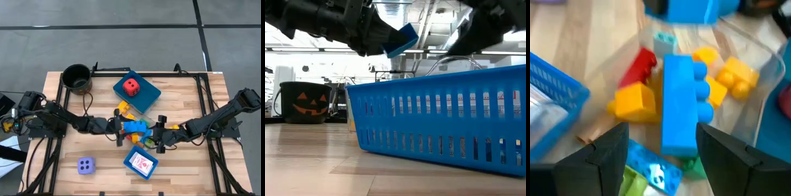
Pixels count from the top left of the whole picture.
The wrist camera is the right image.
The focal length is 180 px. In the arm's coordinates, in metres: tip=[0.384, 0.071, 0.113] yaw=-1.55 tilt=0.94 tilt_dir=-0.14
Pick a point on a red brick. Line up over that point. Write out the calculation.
Red brick: pixel (642, 64)
Where the gripper would land: (634, 166)
Gap right in the image ≈ -0.001 m
Gap up in the image ≈ 0.119 m
Image right, in the arm's axes = (cos(yaw), sin(yaw)) = (cos(-1.55), sin(-1.55)) = (0.021, -1.000)
Image up, in the arm's axes = (-sin(yaw), cos(yaw)) = (1.000, 0.021)
Move = gap right × image right + gap up × image up = -0.001 × (0.021, -1.000) + 0.119 × (1.000, 0.021) = (0.119, 0.003) m
New position = tip + move = (0.384, 0.071) + (0.119, 0.003) = (0.503, 0.074) m
Distance to move = √(0.119² + 0.003²) = 0.119 m
Lined up before the move (within 0.02 m)? 0.119 ≥ 0.02, so no
